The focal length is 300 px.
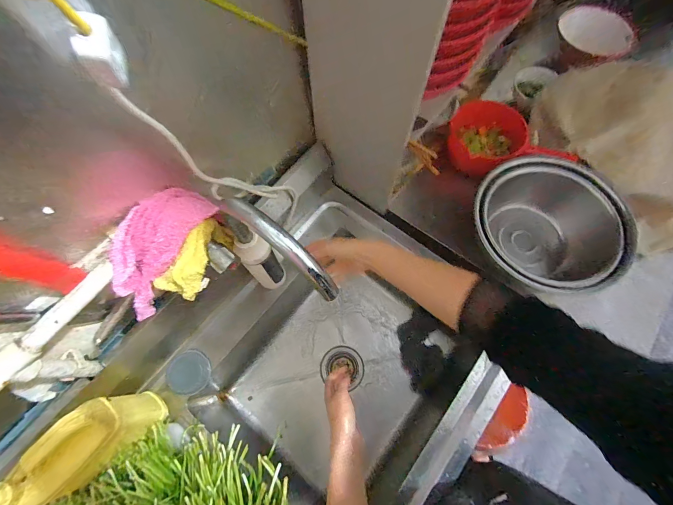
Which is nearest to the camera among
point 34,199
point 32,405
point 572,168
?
point 34,199

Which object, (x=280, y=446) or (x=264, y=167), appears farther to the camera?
(x=280, y=446)

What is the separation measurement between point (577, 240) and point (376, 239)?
1.297ft

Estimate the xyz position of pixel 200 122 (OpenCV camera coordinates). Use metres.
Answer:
(-0.229, -0.219, 0.508)

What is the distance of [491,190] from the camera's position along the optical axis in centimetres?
58.7

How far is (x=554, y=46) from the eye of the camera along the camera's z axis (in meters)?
0.737

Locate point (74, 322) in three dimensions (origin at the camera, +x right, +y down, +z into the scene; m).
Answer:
(-0.353, 0.094, 0.407)

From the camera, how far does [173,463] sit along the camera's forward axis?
1.609 feet

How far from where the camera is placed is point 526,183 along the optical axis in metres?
0.647

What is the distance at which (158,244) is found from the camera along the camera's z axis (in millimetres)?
374

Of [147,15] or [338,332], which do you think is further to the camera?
[338,332]

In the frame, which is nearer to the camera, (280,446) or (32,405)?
(32,405)

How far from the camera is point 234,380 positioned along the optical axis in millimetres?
723

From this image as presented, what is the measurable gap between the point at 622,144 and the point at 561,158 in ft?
0.532

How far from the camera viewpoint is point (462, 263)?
64.9 centimetres

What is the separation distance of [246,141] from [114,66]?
0.356 meters

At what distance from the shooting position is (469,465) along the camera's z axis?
1.710 ft

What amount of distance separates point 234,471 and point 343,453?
0.187 meters

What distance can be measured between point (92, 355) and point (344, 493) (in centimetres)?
41.6

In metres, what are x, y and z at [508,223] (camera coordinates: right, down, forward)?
(0.369, -0.062, 0.648)

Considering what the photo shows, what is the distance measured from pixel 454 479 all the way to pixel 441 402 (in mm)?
210

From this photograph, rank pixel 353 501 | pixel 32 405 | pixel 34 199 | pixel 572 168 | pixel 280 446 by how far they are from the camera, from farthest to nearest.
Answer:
1. pixel 280 446
2. pixel 572 168
3. pixel 32 405
4. pixel 353 501
5. pixel 34 199

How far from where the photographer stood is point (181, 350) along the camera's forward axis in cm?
58.7
